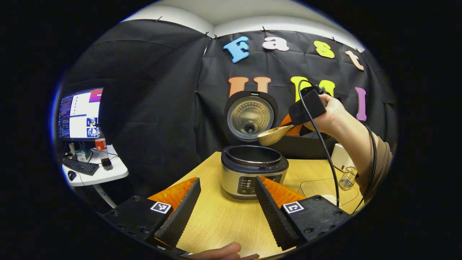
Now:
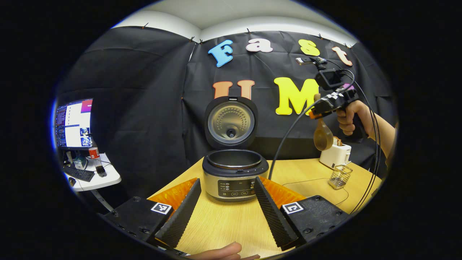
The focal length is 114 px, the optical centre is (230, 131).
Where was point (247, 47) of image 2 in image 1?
[264, 44]
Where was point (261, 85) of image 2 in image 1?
[278, 83]
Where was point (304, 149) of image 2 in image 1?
[315, 149]
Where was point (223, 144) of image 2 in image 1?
[241, 140]
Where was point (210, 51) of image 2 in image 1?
[225, 46]
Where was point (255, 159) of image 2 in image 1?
[275, 156]
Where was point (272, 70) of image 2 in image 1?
[288, 69]
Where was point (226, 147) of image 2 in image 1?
[243, 142]
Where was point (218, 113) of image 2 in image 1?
[238, 107]
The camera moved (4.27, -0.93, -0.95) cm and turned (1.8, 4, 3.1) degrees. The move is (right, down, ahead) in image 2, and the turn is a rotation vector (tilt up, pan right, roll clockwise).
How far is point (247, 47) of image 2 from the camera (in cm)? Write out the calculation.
Match in image 1: (264, 44)
Lens distortion: too large to triangulate
Estimated depth ≈ 69.0 cm
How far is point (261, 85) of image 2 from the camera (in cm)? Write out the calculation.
Match in image 1: (278, 83)
Lens distortion: too large to triangulate
Estimated depth ≈ 70.0 cm
